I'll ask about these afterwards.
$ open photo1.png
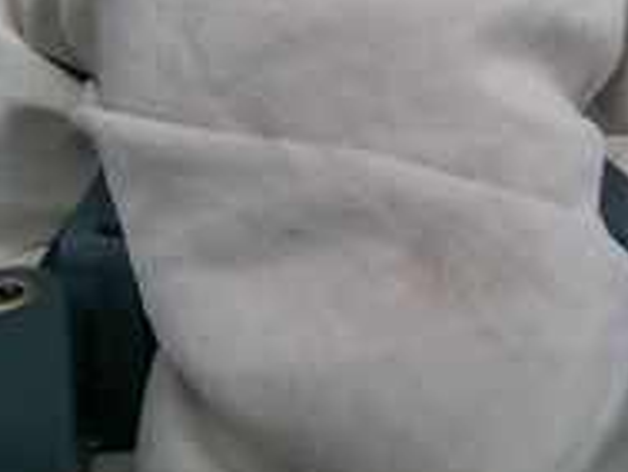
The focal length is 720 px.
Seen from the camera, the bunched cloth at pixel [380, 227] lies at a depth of 0.069 meters.
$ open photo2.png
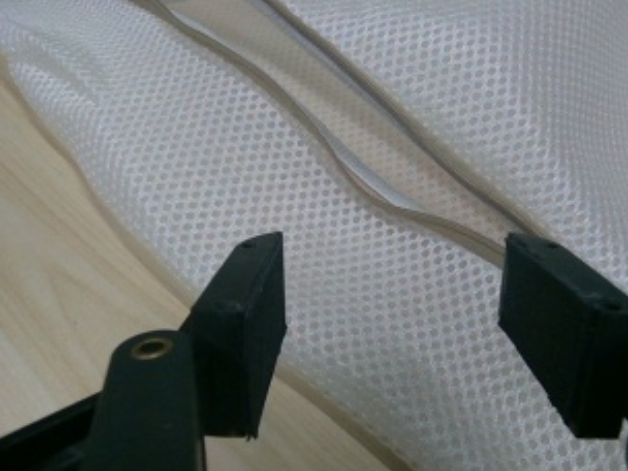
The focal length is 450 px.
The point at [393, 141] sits 0.164 meters from the camera.
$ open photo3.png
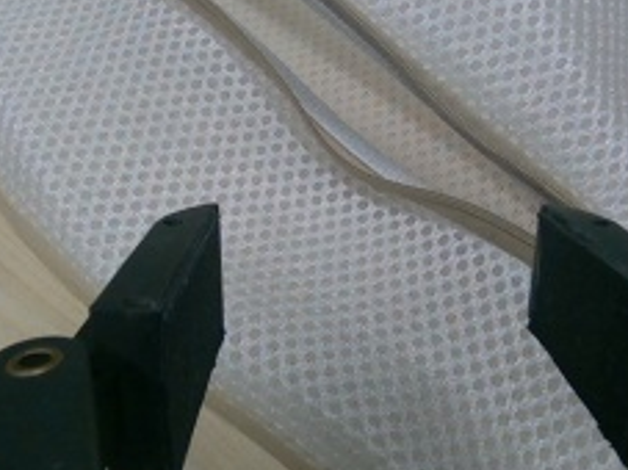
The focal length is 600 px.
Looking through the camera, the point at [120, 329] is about 0.069 meters away.
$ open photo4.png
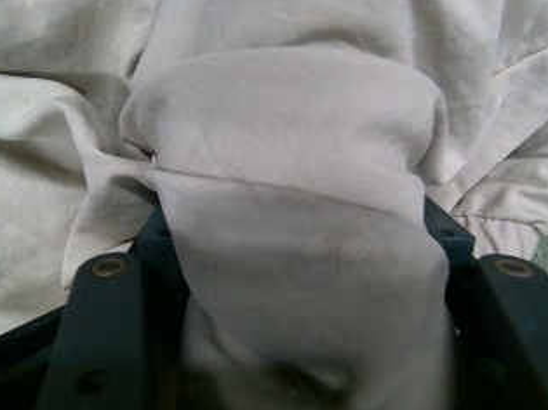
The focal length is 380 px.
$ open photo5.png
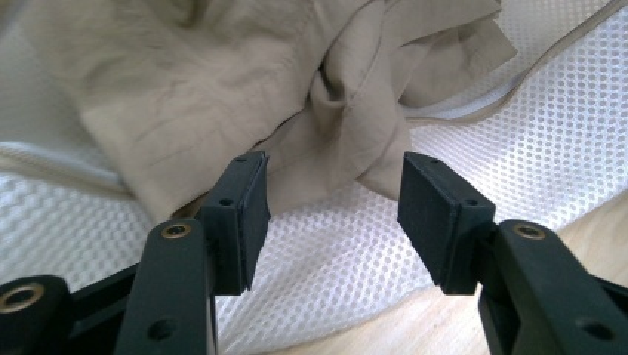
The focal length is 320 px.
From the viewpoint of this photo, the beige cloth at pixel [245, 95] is 0.131 meters away.
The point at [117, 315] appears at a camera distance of 0.062 meters.
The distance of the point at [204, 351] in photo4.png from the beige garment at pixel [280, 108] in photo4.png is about 0.050 meters.
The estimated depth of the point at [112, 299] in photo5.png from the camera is 0.065 meters.
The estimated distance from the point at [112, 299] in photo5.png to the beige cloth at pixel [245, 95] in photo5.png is 0.090 meters.
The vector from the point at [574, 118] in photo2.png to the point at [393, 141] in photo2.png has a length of 0.069 meters.
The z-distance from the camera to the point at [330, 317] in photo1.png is 0.068 meters.
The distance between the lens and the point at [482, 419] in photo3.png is 0.132 meters.
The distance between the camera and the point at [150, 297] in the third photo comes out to 0.071 meters.
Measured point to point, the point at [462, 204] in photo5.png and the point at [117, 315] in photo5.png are 0.077 meters apart.
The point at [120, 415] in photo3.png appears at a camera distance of 0.071 meters.
